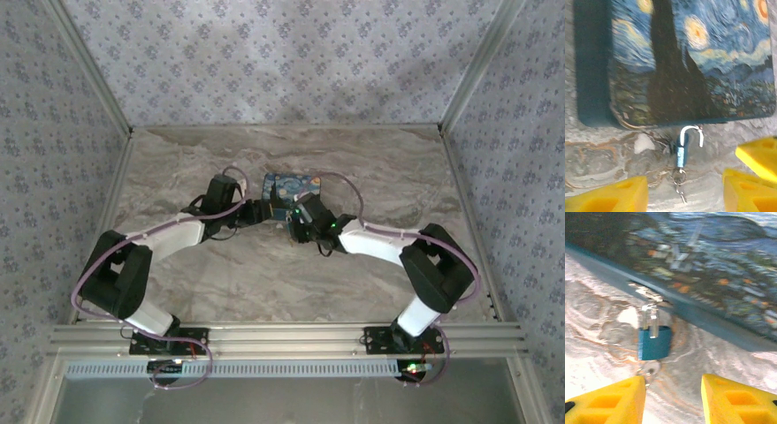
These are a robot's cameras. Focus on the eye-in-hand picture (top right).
Q1. Determine if the end effector, advanced 10 centimeters along its pointing direction, would still be short of the small key at [680, 190]. Write 1 for yes and 0 for no.
A1. 0

Q2. Determine if the end effector, advanced 5 centimeters along its pointing direction, would still be short of the starry-night box at [690, 55]. Write 1 for yes and 0 for no.
A2. 1

Q3. Determine if the end effector, advanced 20 centimeters along its pointing direction, would still be short of the padlock at [681, 155]. Write 1 for yes and 0 for no.
A3. 0

Q4. Tell me the up/down offset of the starry-night box at [690, 55] relative to the end effector's line of sight in the wrist image. Measure in cm.
A4. up by 4.9

Q5. Give the lateral move that would center the gripper on the small key at [680, 190]. Measure in cm.
A5. left by 0.5

Q6. Using the camera on the wrist, should the hand be nudged up or down to point right at the small key at [680, 190]?
A6. down

